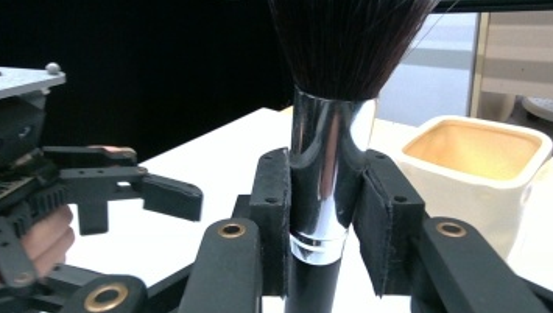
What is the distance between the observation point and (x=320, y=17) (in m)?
0.07

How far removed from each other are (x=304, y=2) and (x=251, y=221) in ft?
0.15

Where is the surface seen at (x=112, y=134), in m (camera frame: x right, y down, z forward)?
(-0.624, -0.084, 1.323)

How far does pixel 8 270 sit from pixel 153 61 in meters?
1.32

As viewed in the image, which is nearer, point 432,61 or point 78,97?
point 78,97

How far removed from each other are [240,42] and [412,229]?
157.2cm

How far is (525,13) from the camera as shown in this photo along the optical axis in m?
1.11

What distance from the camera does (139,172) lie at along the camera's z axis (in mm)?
225

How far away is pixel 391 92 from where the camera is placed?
1.62 metres

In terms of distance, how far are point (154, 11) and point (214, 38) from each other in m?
0.26

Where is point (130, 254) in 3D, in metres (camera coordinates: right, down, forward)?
(-0.147, 0.099, 0.348)

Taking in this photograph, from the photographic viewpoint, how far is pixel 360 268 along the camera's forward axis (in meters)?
0.28

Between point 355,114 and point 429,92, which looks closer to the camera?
point 355,114

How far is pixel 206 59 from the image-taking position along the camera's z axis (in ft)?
4.84

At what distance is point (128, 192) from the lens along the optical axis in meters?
0.22

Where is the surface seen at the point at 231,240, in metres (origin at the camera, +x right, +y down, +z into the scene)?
(-0.009, 0.017, 0.067)

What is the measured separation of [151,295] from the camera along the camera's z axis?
64mm

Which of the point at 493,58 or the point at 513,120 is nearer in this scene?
the point at 493,58

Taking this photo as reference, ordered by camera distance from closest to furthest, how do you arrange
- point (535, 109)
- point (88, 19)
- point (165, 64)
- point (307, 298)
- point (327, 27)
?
point (327, 27) < point (307, 298) < point (88, 19) < point (165, 64) < point (535, 109)

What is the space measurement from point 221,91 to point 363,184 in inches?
59.92

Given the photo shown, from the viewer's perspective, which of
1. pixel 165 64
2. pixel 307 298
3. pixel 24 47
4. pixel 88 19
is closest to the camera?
pixel 307 298

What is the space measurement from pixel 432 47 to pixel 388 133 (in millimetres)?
1052

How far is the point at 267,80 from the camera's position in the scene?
1671 mm
